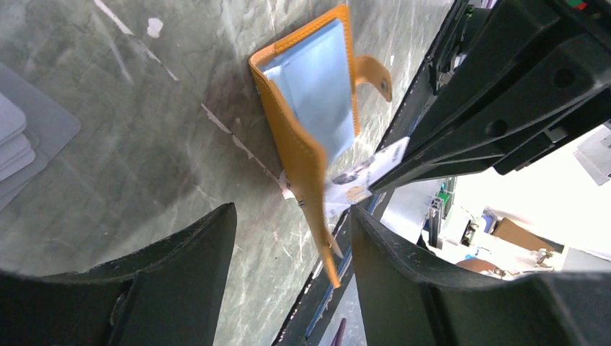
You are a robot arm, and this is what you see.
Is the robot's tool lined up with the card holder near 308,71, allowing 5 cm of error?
Yes.
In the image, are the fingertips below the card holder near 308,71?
Yes.
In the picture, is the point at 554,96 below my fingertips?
No.
